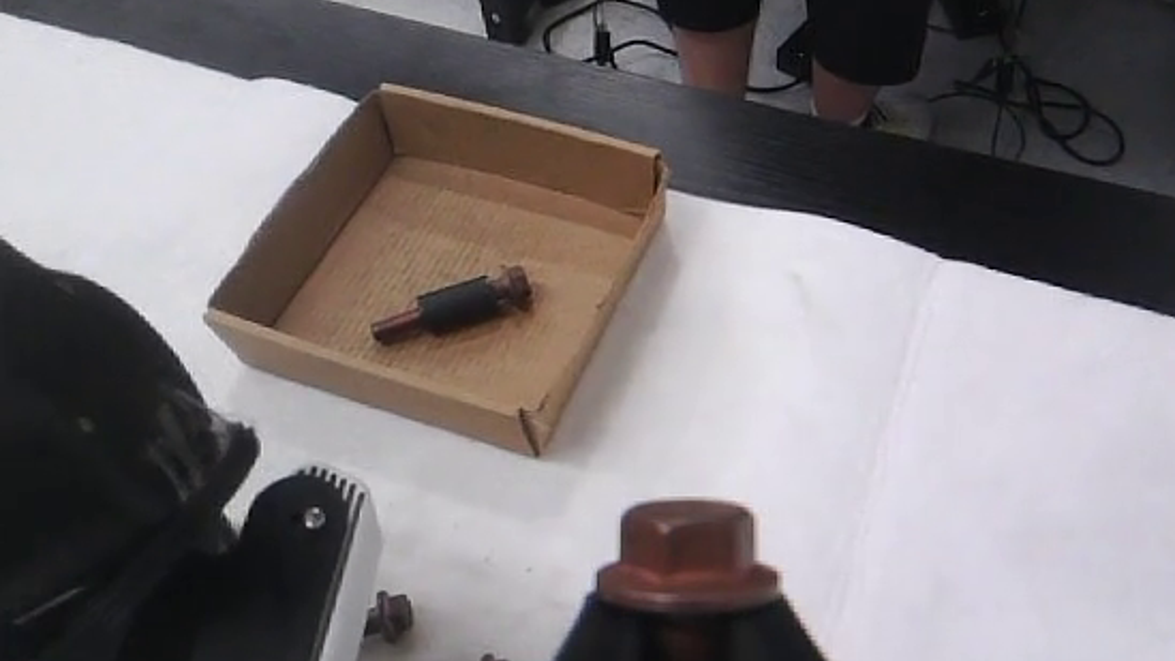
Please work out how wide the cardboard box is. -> Approximately 16.5 cm.
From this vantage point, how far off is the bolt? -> Approximately 11.0 cm.
